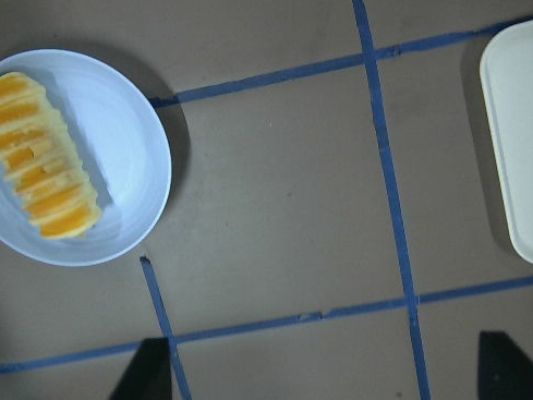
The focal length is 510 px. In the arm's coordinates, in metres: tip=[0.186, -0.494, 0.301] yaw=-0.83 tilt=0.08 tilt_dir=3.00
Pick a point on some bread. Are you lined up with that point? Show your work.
Bread: pixel (25, 130)
Spot straight below the gripper: (317, 170)
Error right in the image ≈ -0.248 m
Error up in the image ≈ 0.046 m
Image right, in the arm's axes = (cos(yaw), sin(yaw)) = (cos(-0.83), sin(-0.83)) = (0.675, -0.738)
Image up, in the arm's axes = (-sin(yaw), cos(yaw)) = (0.738, 0.675)
Move = error right * image right + error up * image up = -0.248 * (0.675, -0.738) + 0.046 * (0.738, 0.675) = (-0.133, 0.214) m
Target = tip + move = (0.186, -0.494) + (-0.133, 0.214) = (0.053, -0.280) m
Length of the move = sqrt((-0.133)^2 + 0.214^2) = 0.252 m
Lined up (within 0.02 m)? 0.252 >= 0.02, so no
